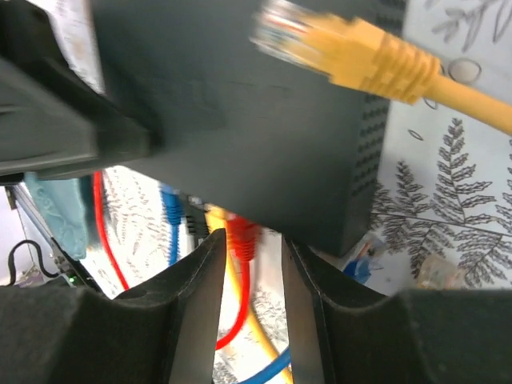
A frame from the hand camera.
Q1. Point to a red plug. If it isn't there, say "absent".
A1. (241, 232)

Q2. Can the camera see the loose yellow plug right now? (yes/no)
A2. yes

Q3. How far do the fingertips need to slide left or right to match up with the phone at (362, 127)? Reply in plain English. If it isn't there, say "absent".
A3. absent

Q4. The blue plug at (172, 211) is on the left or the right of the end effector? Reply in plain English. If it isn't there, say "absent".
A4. Relative to the end effector, the blue plug at (172, 211) falls on the left.

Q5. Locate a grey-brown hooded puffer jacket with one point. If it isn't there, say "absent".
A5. absent

